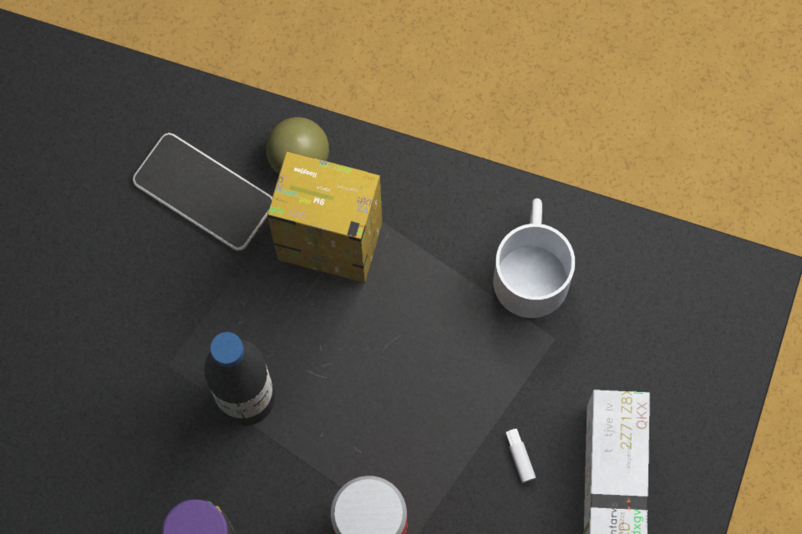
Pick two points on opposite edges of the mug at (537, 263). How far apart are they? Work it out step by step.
Real size ≈ 9.8 cm
Edges: (504, 307), (561, 234)
Size in pixels = sqrt((561 - 504)^2 + (307 - 234)^2) = 93 px
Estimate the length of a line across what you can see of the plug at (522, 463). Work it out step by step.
Real size ≈ 5.5 cm
Edges: (511, 431), (529, 481)
Size in pixels = sqrt((529 - 511)^2 + (481 - 431)^2) = 53 px
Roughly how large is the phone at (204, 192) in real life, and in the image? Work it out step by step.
Real size ≈ 14.4 cm
Edges: (148, 156), (259, 227)
Size in pixels = sqrt((259 - 148)^2 + (227 - 156)^2) = 132 px
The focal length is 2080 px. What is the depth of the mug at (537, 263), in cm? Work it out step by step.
Depth = focal length * real size / size in pixels = 2080 * 9.8 / 93 = 219.2 cm
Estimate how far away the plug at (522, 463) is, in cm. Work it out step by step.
Depth = focal length * real size / size in pixels = 2080 * 5.5 / 53 = 215.8 cm
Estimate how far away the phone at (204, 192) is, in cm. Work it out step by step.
Depth = focal length * real size / size in pixels = 2080 * 14.4 / 132 = 226.9 cm
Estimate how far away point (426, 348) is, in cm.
217.5
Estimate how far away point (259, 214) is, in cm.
220.6
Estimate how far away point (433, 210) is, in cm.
221.4
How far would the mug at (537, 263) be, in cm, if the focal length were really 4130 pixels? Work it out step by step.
Depth = focal length * real size / size in pixels = 4130 * 9.8 / 93 = 435.2 cm
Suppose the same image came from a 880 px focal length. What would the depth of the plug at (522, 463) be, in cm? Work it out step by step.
Depth = focal length * real size / size in pixels = 880 * 5.5 / 53 = 91.3 cm
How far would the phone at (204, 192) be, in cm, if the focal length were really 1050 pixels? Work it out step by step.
Depth = focal length * real size / size in pixels = 1050 * 14.4 / 132 = 114.5 cm
